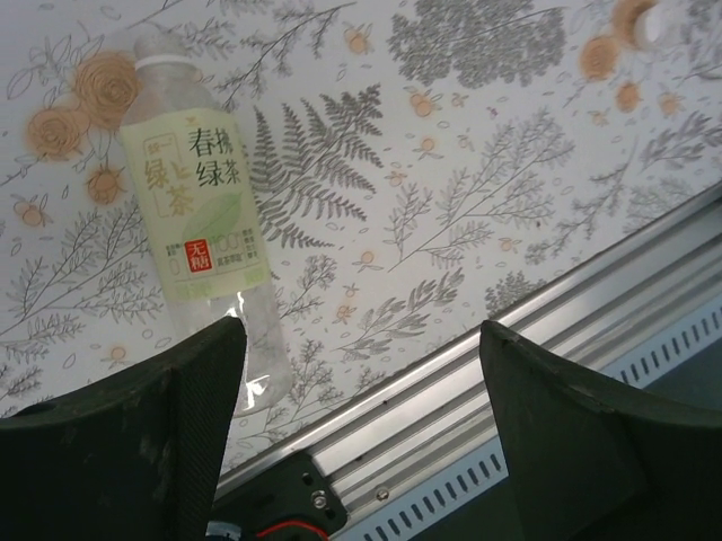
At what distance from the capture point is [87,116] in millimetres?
262

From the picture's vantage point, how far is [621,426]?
0.065 meters

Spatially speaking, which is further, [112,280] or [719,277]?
[719,277]

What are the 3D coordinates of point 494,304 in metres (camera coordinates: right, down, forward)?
(0.106, 0.026, 0.339)

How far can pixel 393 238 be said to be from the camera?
31.3cm

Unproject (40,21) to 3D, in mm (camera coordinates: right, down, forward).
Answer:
(-180, -142, 249)

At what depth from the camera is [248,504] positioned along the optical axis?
1.041ft

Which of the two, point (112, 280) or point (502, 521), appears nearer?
point (112, 280)

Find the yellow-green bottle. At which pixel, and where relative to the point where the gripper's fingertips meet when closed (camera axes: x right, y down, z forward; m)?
[203,215], offset (-0.081, -0.048, 0.080)

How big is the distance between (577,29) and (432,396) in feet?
0.952

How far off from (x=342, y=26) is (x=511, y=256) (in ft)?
0.659

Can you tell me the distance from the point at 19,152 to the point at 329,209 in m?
0.188

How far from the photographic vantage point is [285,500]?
0.321 meters

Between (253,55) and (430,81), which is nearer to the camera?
(253,55)

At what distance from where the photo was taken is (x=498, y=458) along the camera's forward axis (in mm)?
363

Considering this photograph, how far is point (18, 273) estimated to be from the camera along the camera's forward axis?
0.880 feet

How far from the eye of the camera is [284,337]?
310 mm

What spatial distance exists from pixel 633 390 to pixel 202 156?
0.210 m
